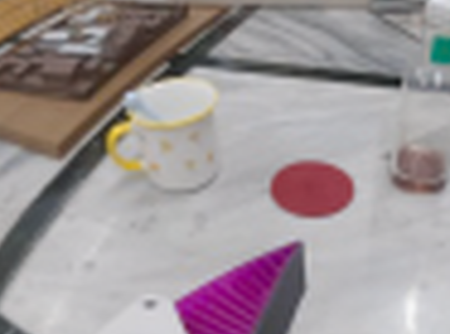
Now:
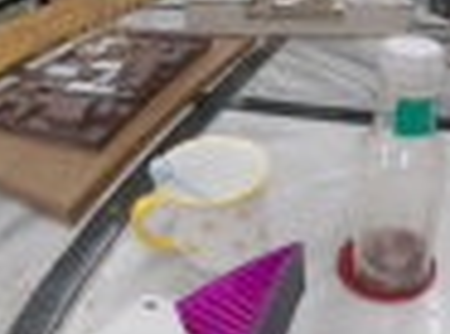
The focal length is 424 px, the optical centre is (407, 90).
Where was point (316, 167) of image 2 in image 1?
[267, 112]
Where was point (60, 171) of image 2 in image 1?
[52, 117]
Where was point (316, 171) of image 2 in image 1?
[267, 115]
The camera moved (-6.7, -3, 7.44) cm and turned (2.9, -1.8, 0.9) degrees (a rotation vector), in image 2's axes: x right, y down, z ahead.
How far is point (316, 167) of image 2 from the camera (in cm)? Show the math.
Match in image 1: (267, 112)
Lens distortion: too large to triangulate
Depth ≈ 49.2 cm
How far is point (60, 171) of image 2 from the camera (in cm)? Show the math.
Match in image 1: (52, 117)
Lens distortion: too large to triangulate
Depth ≈ 36.4 cm
